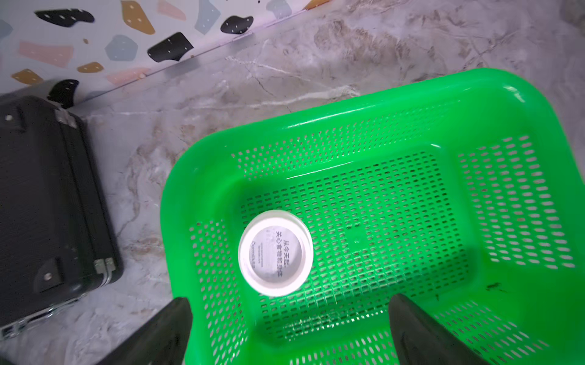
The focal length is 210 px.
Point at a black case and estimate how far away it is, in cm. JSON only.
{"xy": [59, 255], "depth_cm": 19.8}
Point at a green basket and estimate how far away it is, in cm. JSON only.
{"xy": [427, 178], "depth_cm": 27.3}
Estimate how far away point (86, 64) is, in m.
0.247
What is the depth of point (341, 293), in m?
0.254
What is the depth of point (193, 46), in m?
0.284
